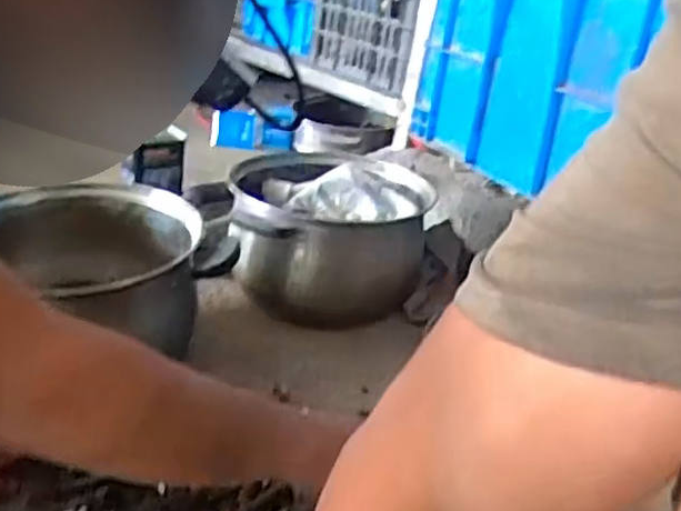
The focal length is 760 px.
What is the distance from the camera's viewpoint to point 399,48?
1551mm

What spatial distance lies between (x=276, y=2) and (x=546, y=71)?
1.092 metres

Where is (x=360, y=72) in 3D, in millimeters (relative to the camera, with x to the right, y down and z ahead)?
(42, -382, 1582)

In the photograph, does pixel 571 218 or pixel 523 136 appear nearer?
pixel 571 218

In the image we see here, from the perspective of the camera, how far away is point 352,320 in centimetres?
99.5

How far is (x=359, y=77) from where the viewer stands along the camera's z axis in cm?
157.6

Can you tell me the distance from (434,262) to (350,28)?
78.0 centimetres

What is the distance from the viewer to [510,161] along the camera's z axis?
945mm

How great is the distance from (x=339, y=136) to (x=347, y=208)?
2.115ft

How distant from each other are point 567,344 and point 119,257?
862 mm

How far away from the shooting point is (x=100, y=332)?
16.34 inches

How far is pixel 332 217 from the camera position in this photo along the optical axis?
0.984 m

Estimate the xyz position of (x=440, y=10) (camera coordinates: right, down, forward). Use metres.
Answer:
(0.132, -0.324, 1.001)

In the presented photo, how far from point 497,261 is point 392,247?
0.718m

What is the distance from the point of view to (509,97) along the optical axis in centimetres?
93.8

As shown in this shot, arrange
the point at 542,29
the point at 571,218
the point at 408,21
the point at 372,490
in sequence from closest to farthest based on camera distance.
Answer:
the point at 571,218 → the point at 372,490 → the point at 542,29 → the point at 408,21

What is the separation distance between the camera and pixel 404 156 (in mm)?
1450

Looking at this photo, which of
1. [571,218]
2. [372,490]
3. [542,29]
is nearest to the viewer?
[571,218]

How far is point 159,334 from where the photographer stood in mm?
858

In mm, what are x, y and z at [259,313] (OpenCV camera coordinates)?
(-105, 75, 983)

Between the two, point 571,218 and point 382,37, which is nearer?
point 571,218

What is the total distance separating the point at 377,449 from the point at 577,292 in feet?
0.399

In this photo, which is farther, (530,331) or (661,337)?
(530,331)
